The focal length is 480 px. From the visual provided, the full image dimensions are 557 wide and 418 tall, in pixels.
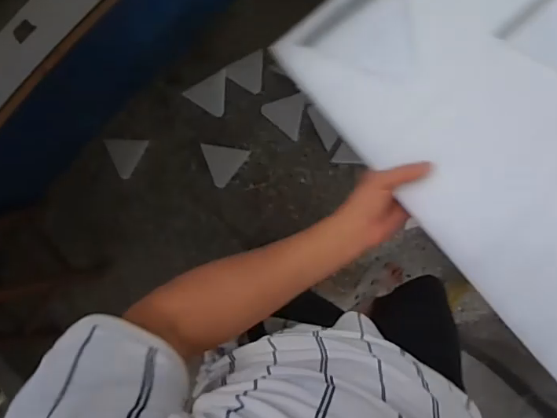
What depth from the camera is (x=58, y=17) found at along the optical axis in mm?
616

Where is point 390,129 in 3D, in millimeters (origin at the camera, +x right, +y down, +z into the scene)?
(132, -93, 554)

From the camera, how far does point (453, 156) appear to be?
54.3cm

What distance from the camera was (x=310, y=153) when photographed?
5.056ft

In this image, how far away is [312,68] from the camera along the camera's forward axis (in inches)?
22.18

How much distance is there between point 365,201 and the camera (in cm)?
55.1

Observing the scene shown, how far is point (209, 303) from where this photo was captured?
47.6 centimetres

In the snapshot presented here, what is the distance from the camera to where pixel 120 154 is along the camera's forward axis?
1556 millimetres

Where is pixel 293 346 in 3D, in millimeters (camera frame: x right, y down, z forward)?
(12, 144, 491)

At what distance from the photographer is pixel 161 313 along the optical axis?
45.5cm

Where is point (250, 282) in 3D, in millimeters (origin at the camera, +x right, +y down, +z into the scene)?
(-30, 77, 504)

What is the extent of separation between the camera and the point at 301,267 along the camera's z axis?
1.738ft
